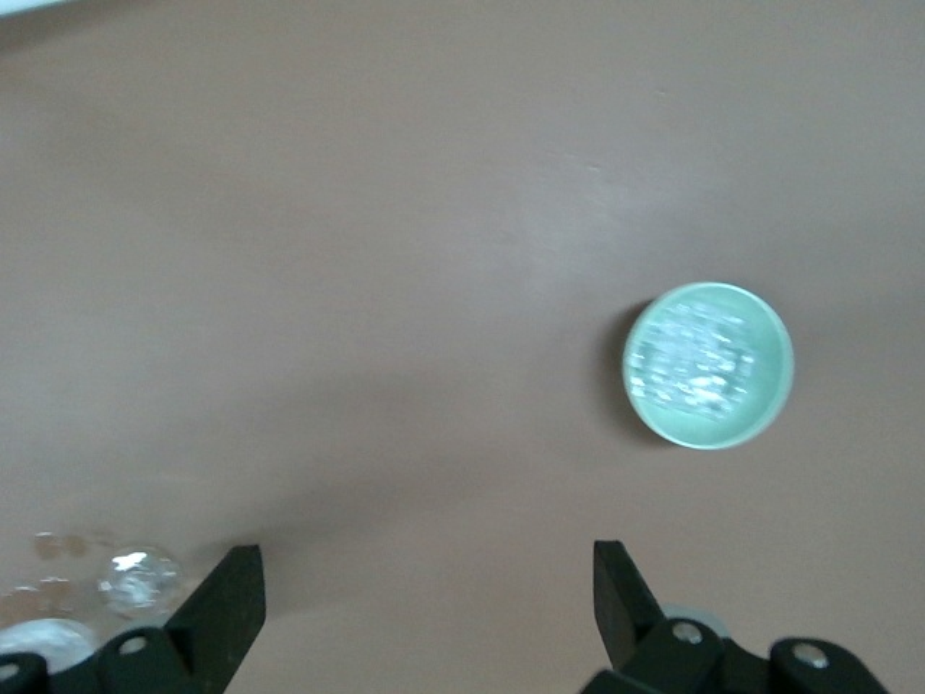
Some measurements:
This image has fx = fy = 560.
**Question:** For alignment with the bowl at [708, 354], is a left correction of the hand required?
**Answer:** No

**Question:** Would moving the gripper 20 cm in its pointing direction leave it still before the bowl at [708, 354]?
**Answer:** Yes

